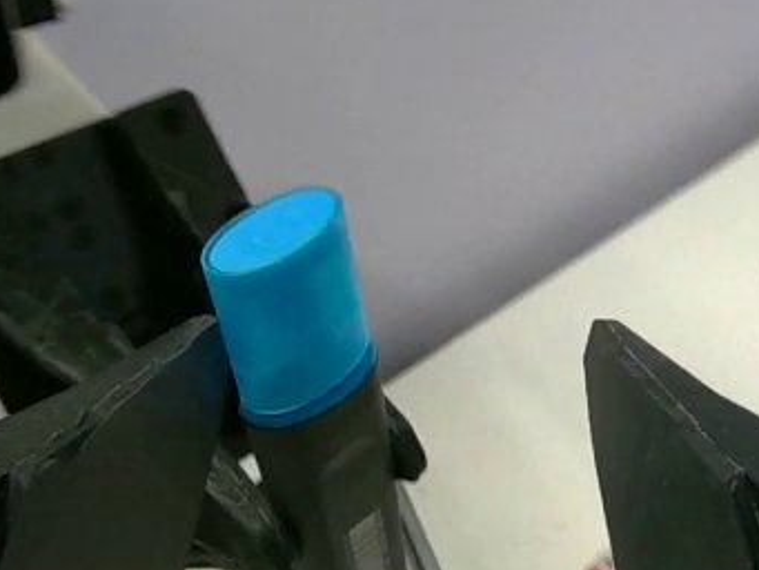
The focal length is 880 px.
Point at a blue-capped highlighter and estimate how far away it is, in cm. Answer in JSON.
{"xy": [279, 270], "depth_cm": 12.9}
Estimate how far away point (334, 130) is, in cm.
78.4
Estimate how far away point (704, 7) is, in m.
0.854
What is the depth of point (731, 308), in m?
0.689
